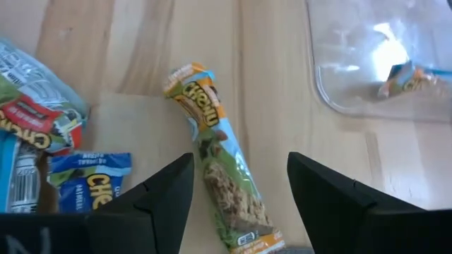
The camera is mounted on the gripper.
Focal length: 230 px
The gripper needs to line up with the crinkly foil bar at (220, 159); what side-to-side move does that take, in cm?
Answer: 1.3 cm to the left
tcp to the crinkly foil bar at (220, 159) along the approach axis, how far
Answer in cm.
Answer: approximately 2.7 cm
